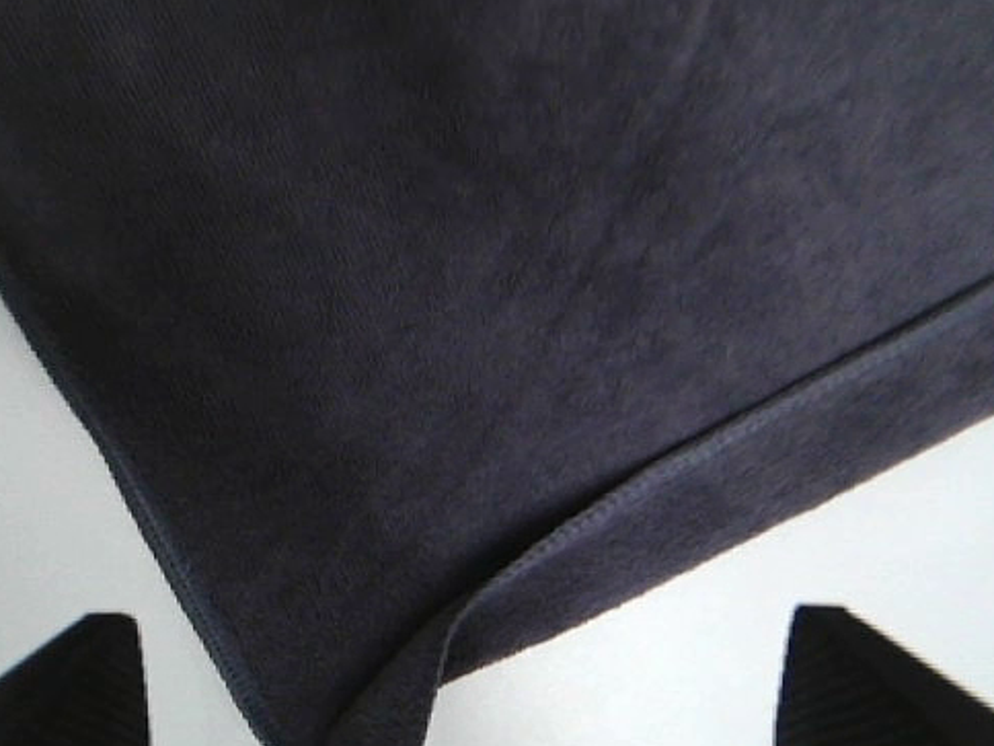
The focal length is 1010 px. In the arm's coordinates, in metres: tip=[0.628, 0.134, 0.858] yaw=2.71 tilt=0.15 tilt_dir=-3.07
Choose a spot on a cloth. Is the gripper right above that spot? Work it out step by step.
Cloth: at (487, 338)
Where the gripper would land: (386, 400)
Offset right in the image ≈ 0.023 m
Offset up in the image ≈ 0.014 m
Image right, in the arm's axes = (cos(yaw), sin(yaw)) = (cos(2.71), sin(2.71)) = (-0.908, 0.418)
Image up, in the arm's axes = (-sin(yaw), cos(yaw)) = (-0.418, -0.908)
Move = offset right × image right + offset up × image up = 0.023 × (-0.908, 0.418) + 0.014 × (-0.418, -0.908) = (-0.027, -0.003) m
Target = tip + move = (0.628, 0.134) + (-0.027, -0.003) = (0.601, 0.131) m
Distance to move = √((-0.027)² + (-0.003)²) = 0.027 m
Lined up (within 0.02 m)? 0.027 ≥ 0.02, so no
